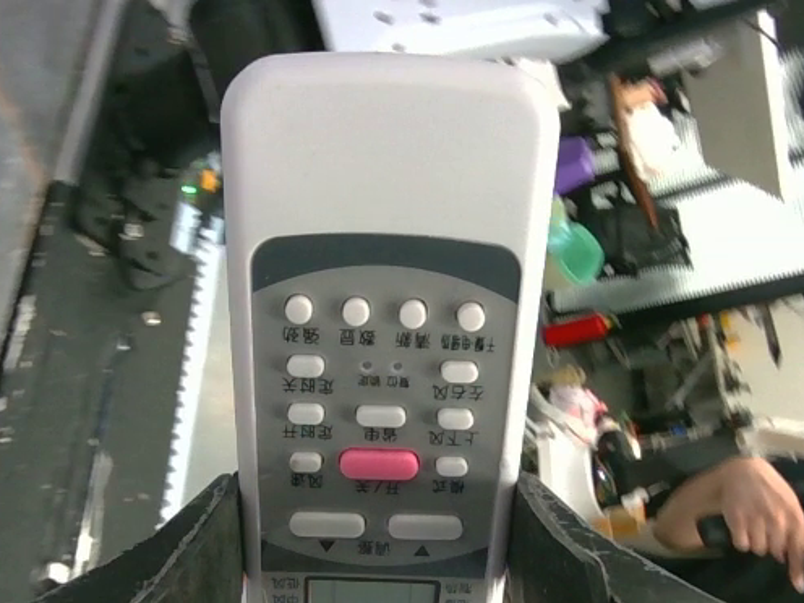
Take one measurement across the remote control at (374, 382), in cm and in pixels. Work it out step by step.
Real size ≈ 5.2 cm
Edge pixels: (235, 382), (529, 382)
Size in the image = 529 − 235 = 294 px
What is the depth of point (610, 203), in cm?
386.5
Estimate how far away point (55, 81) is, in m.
0.413
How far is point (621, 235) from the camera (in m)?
3.784
